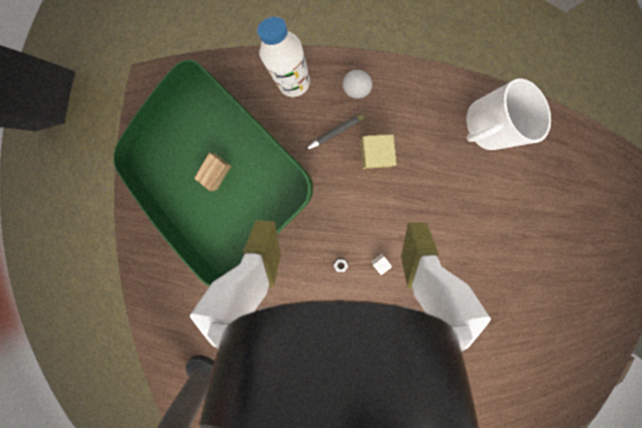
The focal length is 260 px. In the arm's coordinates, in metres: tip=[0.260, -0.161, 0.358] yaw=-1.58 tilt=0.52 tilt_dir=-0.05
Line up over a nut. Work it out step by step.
Nut: at (338, 268)
Where the gripper would land: (337, 201)
Offset right in the image ≈ 0.003 m
Offset up in the image ≈ -0.103 m
Image right, in the arm's axes = (cos(yaw), sin(yaw)) = (cos(-1.58), sin(-1.58)) = (-0.009, -1.000)
Image up, in the arm's axes = (-sin(yaw), cos(yaw)) = (1.000, -0.009)
Move = offset right * image right + offset up * image up = 0.003 * (-0.009, -1.000) + (-0.103) * (1.000, -0.009) = (-0.103, -0.002) m
Target = tip + move = (0.260, -0.161) + (-0.103, -0.002) = (0.157, -0.163) m
Length of the move = sqrt((-0.103)^2 + (-0.002)^2) = 0.103 m
Lined up already (within 0.02 m)? 0.103 >= 0.02, so no
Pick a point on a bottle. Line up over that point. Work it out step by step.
Bottle: at (283, 56)
Where the gripper would land: (337, 201)
Offset right in the image ≈ -0.063 m
Offset up in the image ≈ 0.171 m
Image right, in the arm's axes = (cos(yaw), sin(yaw)) = (cos(-1.58), sin(-1.58)) = (-0.009, -1.000)
Image up, in the arm's axes = (-sin(yaw), cos(yaw)) = (1.000, -0.009)
Move = offset right * image right + offset up * image up = -0.063 * (-0.009, -1.000) + 0.171 * (1.000, -0.009) = (0.172, 0.061) m
Target = tip + move = (0.260, -0.161) + (0.172, 0.061) = (0.432, -0.100) m
Length of the move = sqrt(0.172^2 + 0.061^2) = 0.182 m
Lined up already (within 0.02 m)? 0.182 >= 0.02, so no
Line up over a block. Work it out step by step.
Block: at (378, 151)
Where the gripper would land: (337, 201)
Offset right in the image ≈ 0.055 m
Offset up in the image ≈ 0.073 m
Image right, in the arm's axes = (cos(yaw), sin(yaw)) = (cos(-1.58), sin(-1.58)) = (-0.009, -1.000)
Image up, in the arm's axes = (-sin(yaw), cos(yaw)) = (1.000, -0.009)
Move = offset right * image right + offset up * image up = 0.055 * (-0.009, -1.000) + 0.073 * (1.000, -0.009) = (0.073, -0.056) m
Target = tip + move = (0.260, -0.161) + (0.073, -0.056) = (0.333, -0.217) m
Length of the move = sqrt(0.073^2 + (-0.056)^2) = 0.092 m
Lined up already (within 0.02 m)? 0.092 >= 0.02, so no
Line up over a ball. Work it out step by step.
Ball: at (357, 83)
Where the gripper would land: (337, 201)
Offset right in the image ≈ 0.025 m
Offset up in the image ≈ 0.170 m
Image right, in the arm's axes = (cos(yaw), sin(yaw)) = (cos(-1.58), sin(-1.58)) = (-0.009, -1.000)
Image up, in the arm's axes = (-sin(yaw), cos(yaw)) = (1.000, -0.009)
Move = offset right * image right + offset up * image up = 0.025 * (-0.009, -1.000) + 0.170 * (1.000, -0.009) = (0.170, -0.027) m
Target = tip + move = (0.260, -0.161) + (0.170, -0.027) = (0.430, -0.188) m
Length of the move = sqrt(0.170^2 + (-0.027)^2) = 0.172 m
Lined up already (within 0.02 m)? 0.172 >= 0.02, so no
